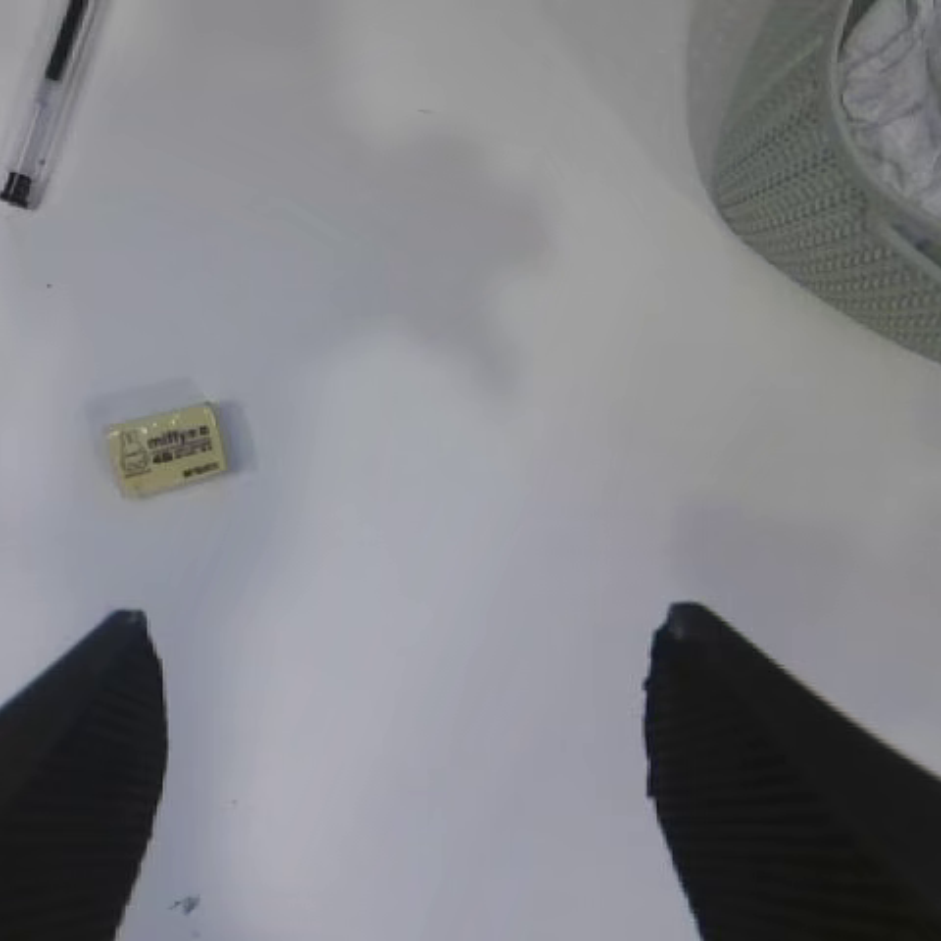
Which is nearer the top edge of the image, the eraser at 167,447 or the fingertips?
the eraser at 167,447

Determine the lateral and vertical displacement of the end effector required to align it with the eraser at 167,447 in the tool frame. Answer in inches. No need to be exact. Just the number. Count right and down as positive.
-3, 2

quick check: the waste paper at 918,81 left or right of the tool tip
right

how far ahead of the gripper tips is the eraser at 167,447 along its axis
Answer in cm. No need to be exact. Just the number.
16

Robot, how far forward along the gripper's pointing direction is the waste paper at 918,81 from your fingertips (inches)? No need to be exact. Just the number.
8

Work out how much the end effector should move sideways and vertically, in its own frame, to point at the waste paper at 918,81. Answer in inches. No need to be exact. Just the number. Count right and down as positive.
6, -2

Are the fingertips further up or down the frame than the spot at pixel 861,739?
up

